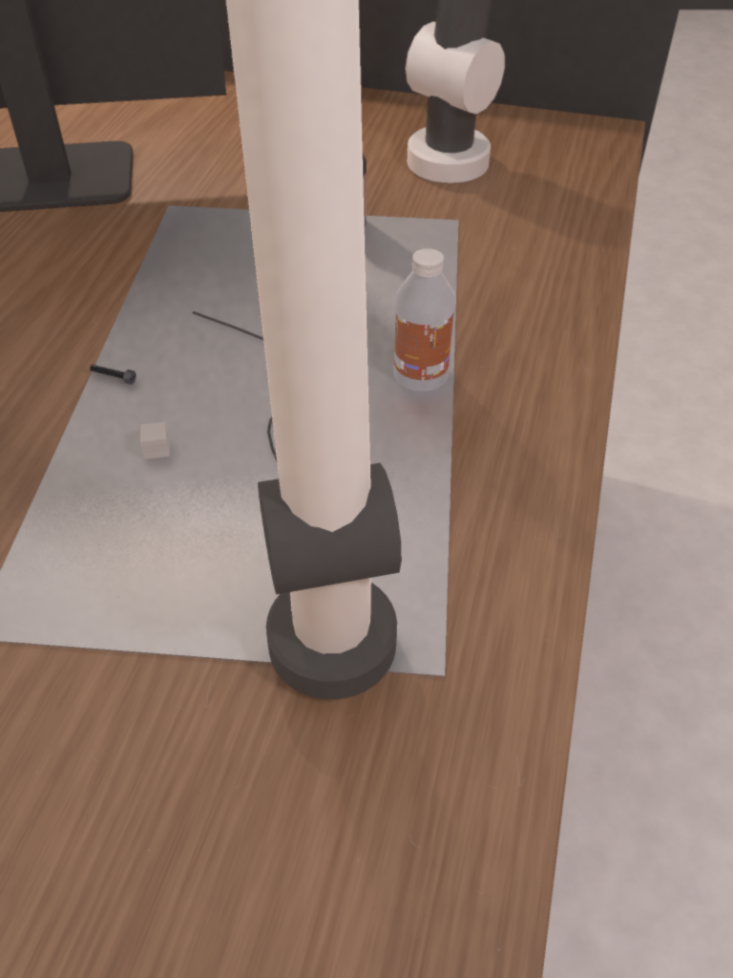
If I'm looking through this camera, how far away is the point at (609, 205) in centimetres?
Approx. 122.2 centimeters.
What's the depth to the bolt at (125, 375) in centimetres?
Approx. 94.8 centimeters.
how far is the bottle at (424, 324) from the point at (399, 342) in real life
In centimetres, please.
Approx. 4.3 centimeters.
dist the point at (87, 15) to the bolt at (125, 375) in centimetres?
Approx. 50.8 centimeters.
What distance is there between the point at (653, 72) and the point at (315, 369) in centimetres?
Approx. 110.5 centimeters.
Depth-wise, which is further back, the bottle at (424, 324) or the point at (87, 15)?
The point at (87, 15).
